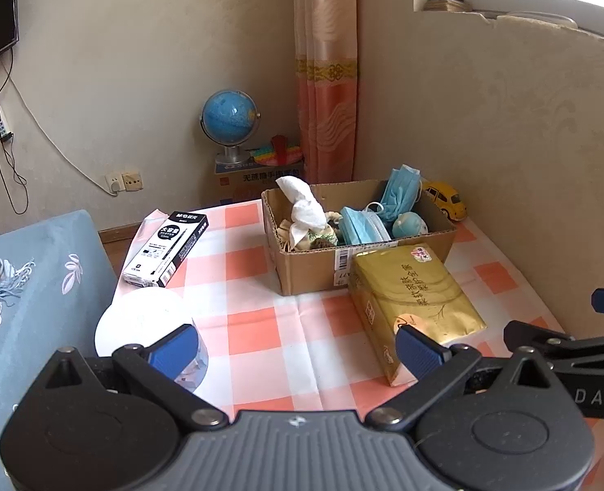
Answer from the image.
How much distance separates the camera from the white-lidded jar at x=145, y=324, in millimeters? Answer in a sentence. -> The white-lidded jar at x=145, y=324 lies at roughly 240mm from the camera.
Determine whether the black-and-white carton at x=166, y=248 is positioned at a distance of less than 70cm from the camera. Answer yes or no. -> yes
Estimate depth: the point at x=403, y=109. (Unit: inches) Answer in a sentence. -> Relative to the camera, the point at x=403, y=109 sits at a depth of 24.8in.
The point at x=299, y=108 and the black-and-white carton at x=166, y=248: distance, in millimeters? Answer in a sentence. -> Going straight from the point at x=299, y=108 to the black-and-white carton at x=166, y=248 covers 748mm.
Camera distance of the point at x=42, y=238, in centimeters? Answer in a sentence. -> The point at x=42, y=238 sits 59.4cm from the camera.
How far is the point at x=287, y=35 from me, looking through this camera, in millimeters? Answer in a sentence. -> The camera is separated from the point at x=287, y=35 by 1002mm.
